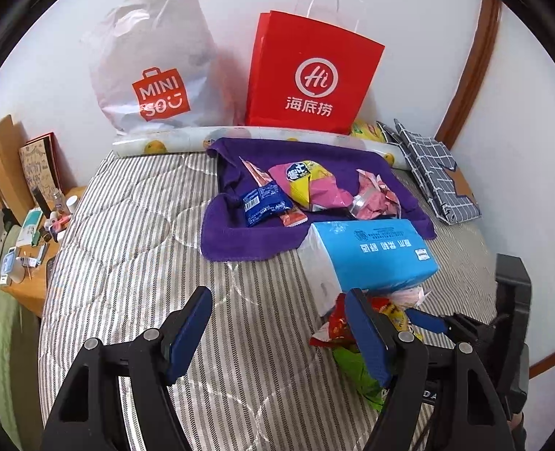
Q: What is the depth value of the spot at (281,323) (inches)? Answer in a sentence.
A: I'd say 8.2 in.
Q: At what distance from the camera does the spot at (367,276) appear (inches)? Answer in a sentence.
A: That's 7.6 in.
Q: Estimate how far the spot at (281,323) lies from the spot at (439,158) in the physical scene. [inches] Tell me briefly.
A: 25.7 in
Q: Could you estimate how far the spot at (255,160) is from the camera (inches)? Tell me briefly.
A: Roughly 14.7 in.
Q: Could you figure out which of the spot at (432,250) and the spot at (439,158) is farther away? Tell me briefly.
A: The spot at (439,158).
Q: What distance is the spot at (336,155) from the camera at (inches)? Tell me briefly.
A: Around 16.6 in.
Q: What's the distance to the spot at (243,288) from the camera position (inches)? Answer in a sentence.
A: It's about 8.9 in away.
